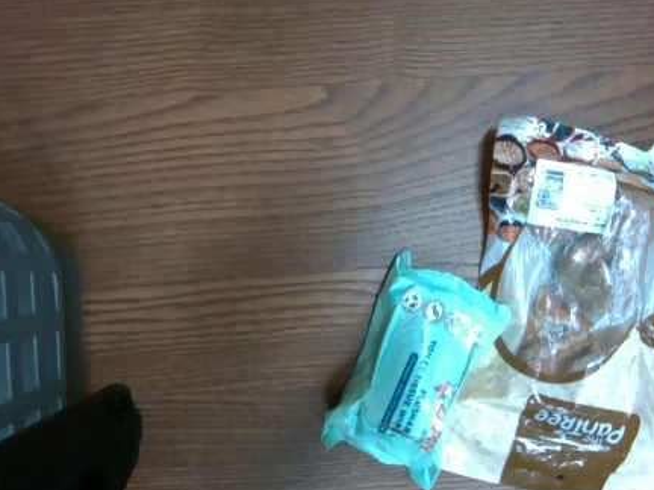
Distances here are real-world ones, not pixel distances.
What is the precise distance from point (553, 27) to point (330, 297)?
23.5 cm

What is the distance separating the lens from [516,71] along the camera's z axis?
31.6 centimetres

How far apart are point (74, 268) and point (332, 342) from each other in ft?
0.564

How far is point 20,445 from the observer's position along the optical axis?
0.071 metres

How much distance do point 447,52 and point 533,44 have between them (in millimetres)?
59

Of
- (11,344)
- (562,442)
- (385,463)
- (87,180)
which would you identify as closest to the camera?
(11,344)

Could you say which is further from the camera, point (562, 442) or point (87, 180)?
point (87, 180)

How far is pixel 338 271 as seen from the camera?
12.58 inches

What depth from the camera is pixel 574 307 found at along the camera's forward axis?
28.4 cm

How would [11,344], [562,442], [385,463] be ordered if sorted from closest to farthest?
[11,344]
[562,442]
[385,463]

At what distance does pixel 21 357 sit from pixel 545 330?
0.287 metres

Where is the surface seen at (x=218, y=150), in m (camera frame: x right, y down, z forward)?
(-0.069, -0.062, 0.330)

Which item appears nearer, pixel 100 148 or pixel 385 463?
pixel 385 463

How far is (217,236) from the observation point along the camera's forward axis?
1.074 feet

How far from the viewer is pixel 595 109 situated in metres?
0.311

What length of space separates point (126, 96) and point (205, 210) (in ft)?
0.303

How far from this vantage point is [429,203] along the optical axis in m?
0.317

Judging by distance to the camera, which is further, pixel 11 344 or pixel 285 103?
pixel 285 103

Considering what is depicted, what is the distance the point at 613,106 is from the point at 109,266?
349 mm

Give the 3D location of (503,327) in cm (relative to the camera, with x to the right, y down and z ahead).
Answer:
(10.9, 5.1, 29.4)

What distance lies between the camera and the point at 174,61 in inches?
13.18

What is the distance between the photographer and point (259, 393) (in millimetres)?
320

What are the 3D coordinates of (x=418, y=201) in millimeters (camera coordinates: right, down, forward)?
(60, -28, 317)
